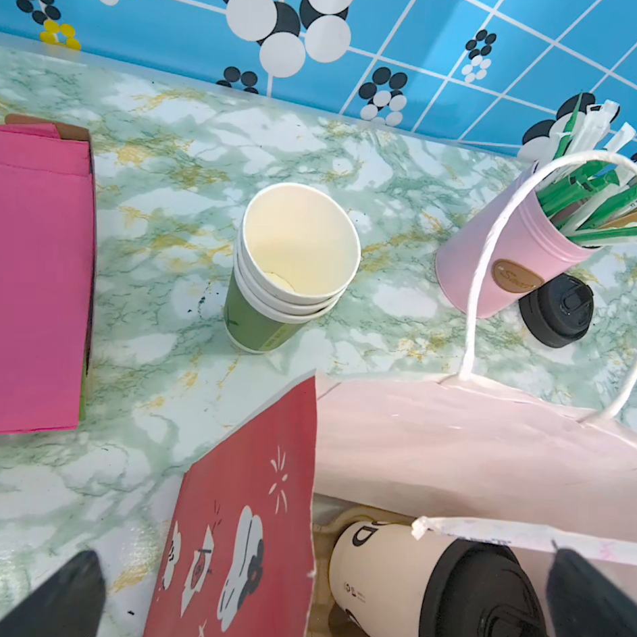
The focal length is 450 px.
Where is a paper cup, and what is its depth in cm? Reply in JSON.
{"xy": [302, 250], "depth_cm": 36.3}
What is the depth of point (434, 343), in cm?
52.5
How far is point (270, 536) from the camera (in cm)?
15.5
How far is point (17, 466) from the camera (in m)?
0.328
